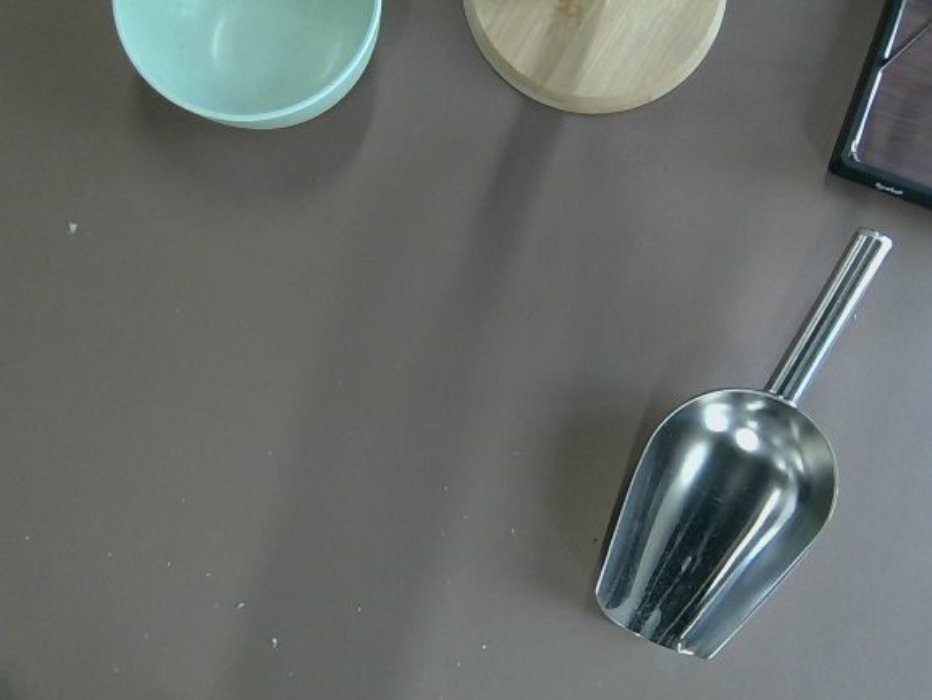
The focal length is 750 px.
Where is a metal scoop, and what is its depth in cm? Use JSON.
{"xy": [730, 497], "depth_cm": 38.5}
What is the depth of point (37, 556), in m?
0.41
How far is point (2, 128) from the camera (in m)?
0.42
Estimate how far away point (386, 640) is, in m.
0.41
